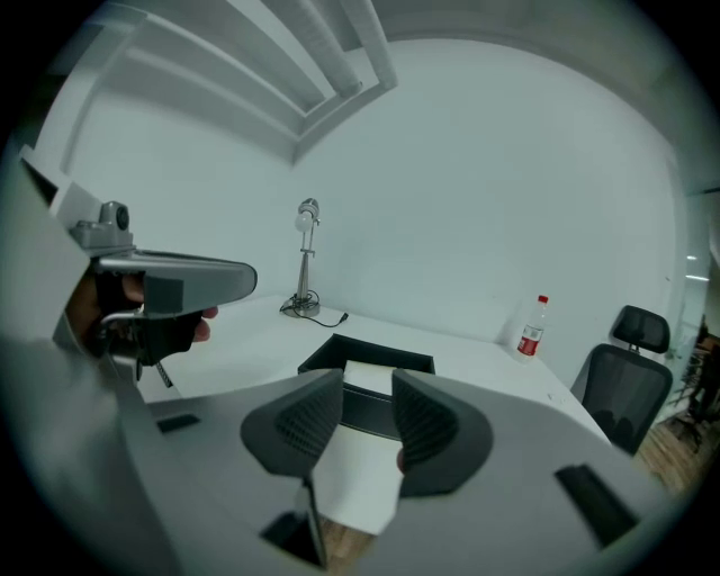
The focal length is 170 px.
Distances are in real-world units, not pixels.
Euclidean distance point (349,316) to point (313,218): 16.0 inches
point (260,269) distance to camera: 29.5 inches
extra camera distance point (272,203) compared to point (209,269): 25.5 inches
point (271,172) distance to camera: 26.6 inches
point (313,218) camera range: 17.3 inches
